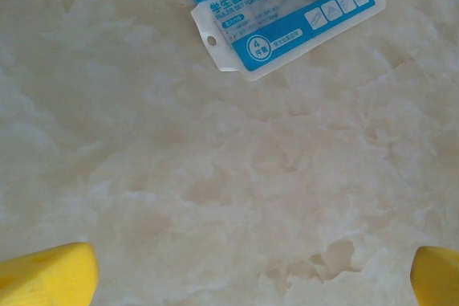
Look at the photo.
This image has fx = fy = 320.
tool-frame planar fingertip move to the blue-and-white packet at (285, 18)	right: 25 mm, then up: 52 mm
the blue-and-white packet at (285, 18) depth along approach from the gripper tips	209 mm
